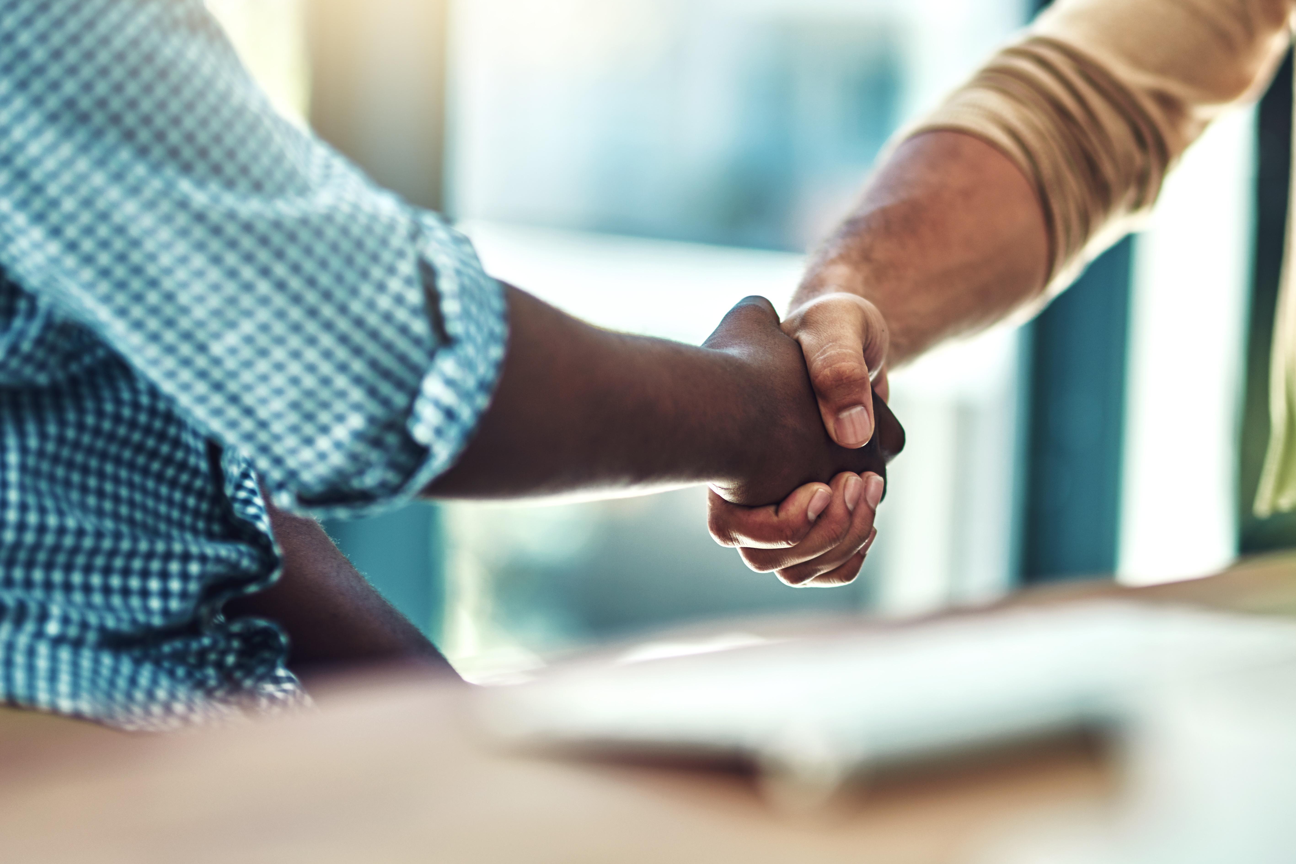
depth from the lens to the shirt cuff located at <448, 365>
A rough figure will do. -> 1046 mm or so.
